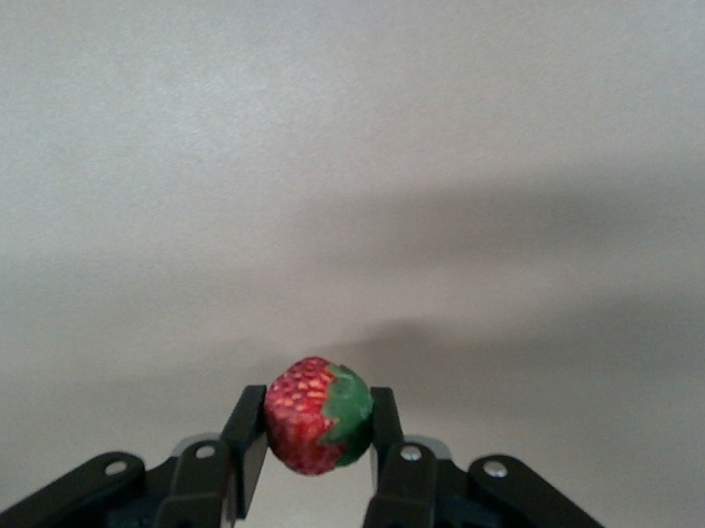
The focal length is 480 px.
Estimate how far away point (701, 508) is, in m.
0.210
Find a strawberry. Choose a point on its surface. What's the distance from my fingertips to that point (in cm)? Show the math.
Where the fingertips would meet: at (321, 415), depth ≈ 16.4 cm
Strawberry: at (315, 415), depth ≈ 13.3 cm
Ahead = object depth − fingertip depth = 13.3 − 16.4 = -3.1 cm
Right of the fingertips ≈ 0.1 cm
Down from the fingertips ≈ -1.1 cm
Total distance = √(ahead² + right² + down²) = √((-3.1)² + 0.1² + (-1.1)²) = 3.3 cm
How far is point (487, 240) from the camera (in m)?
0.196
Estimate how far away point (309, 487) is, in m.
0.224
